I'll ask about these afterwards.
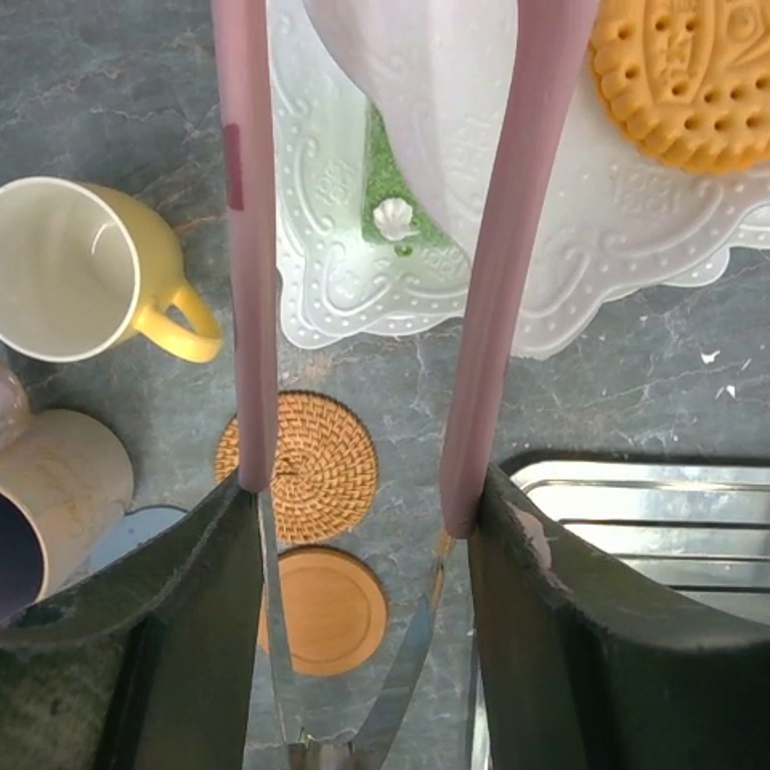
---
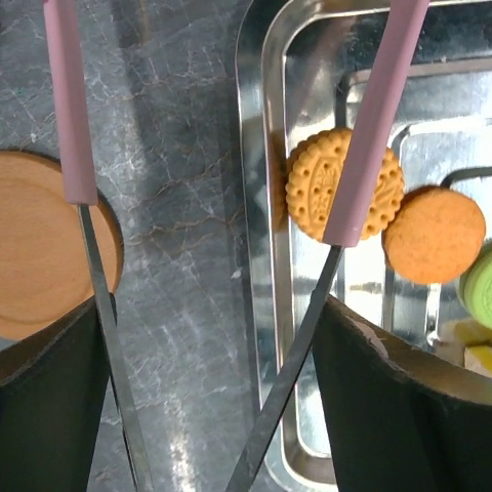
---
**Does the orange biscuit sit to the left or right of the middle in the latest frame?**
right

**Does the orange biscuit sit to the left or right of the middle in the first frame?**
right

